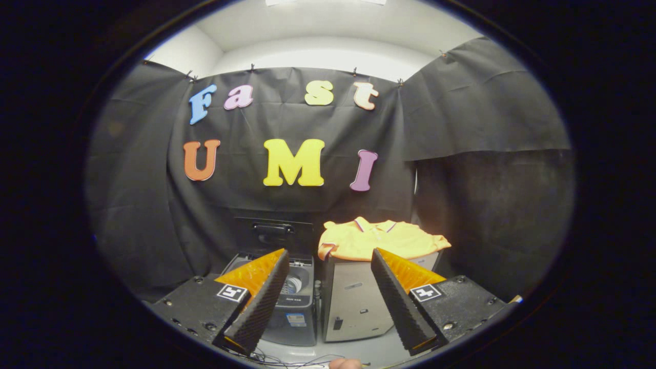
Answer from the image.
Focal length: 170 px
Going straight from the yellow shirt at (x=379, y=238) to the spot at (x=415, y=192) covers 25.9 in.
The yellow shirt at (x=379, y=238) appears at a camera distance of 19.7 in.
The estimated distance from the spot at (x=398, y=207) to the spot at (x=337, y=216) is 16.1 in.
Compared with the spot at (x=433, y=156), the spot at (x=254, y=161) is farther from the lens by 5.8 in.
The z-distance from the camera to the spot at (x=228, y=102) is 30.7 in.
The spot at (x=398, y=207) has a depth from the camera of 40.5 in.
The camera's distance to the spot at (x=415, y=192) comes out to 39.4 in.
